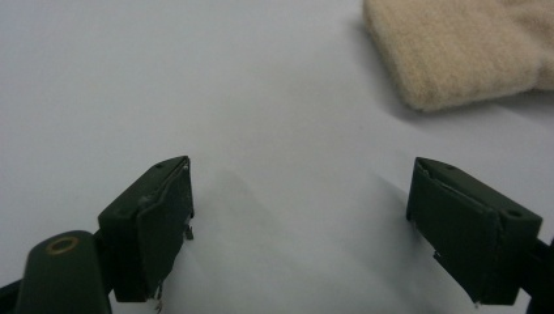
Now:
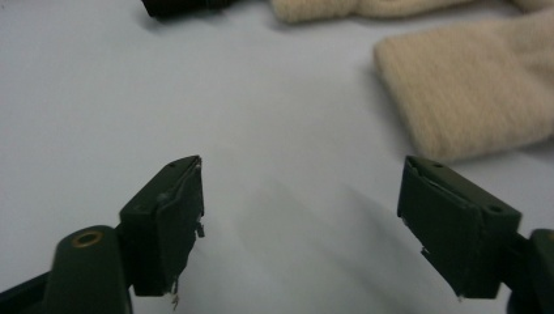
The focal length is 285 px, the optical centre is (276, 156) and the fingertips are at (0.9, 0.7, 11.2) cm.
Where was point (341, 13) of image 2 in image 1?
out of view
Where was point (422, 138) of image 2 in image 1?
[410, 83]
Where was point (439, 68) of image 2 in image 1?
[429, 17]
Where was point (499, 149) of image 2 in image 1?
[485, 98]
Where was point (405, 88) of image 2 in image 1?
[395, 35]
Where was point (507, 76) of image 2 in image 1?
[496, 26]
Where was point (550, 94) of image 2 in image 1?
[537, 45]
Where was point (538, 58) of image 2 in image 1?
[527, 10]
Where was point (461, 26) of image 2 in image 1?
out of view
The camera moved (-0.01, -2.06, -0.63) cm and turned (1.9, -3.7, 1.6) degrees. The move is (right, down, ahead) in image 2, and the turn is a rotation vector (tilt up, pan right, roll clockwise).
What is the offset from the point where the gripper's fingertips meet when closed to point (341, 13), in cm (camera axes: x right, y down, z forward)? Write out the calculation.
Same point in image 1: out of view, so can't triangulate
Depth by eye ≈ 18.4 cm
Right of the camera = (x - centre x) * depth / focal length = (341 - 276) * 18.4 / 285 = 4.2 cm
Down from the camera = (y - centre y) * depth / focal length = (13 - 156) * 18.4 / 285 = -9.2 cm
From the fingertips = (right, down, depth) - fingertips = (4.2, -9.2, 18.4) - (0.9, 0.7, 11.2) = (3.3, -9.9, 7.2) cm
Between the fingers? no
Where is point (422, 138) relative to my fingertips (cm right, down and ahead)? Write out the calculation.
Same point in image 1: (410, 83)
Lens distortion: small
With the camera's turn undone = (410, 83) rotated by (-1.9, 3.7, -1.6) degrees = (430, 87)
Disparity in y = 87 - 138 = -51 px
Pixels from centre = 87 - 156 = -69 px
Depth = (focal length * move down - pixels from centre * move ahead) / disparity = (285 * (-2.06) - (-69) * (-0.63)) / (-51) = (-587.1 - 43.47) / (-51) = -630.57 / (-51) = 12.4 cm
Right of the camera = (x - centre x) * depth / focal length = (422 - 276) * 12.4 / 285 = 6.4 cm
Down from the camera = (y - centre y) * depth / focal length = (138 - 156) * 12.4 / 285 = -0.8 cm
From the fingertips = (right, down, depth) - fingertips = (6.4, -0.8, 12.4) - (0.9, 0.7, 11.2) = (5.5, -1.5, 1.2) cm
Between the fingers? no
